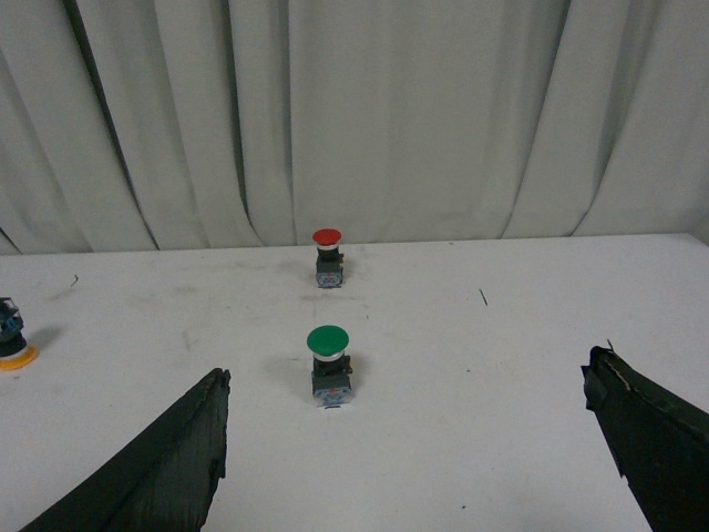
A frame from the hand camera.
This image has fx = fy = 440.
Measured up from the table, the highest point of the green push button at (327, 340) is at seven centimetres.
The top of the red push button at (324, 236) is seven centimetres above the table.
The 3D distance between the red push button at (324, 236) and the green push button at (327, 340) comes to twenty-one centimetres.
